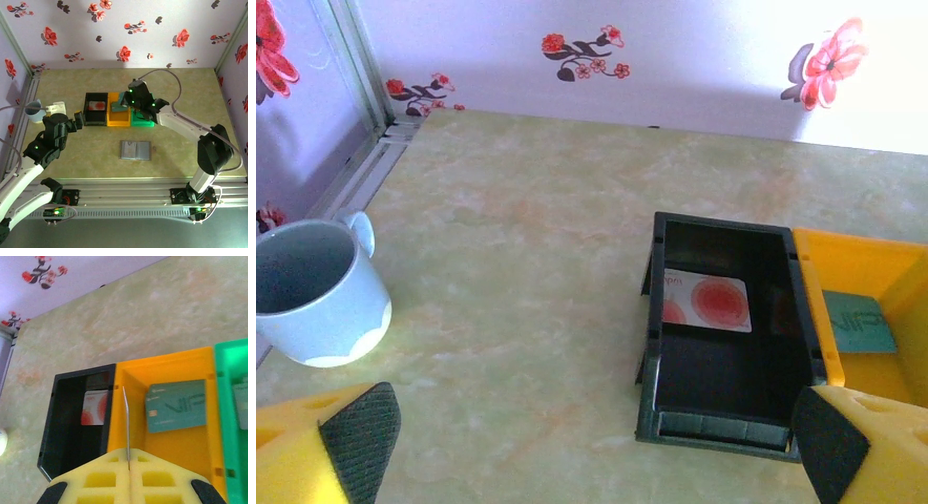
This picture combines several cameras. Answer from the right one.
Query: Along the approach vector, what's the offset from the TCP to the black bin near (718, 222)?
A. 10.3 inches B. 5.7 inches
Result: A.
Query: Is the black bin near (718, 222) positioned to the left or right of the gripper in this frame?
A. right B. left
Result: A.
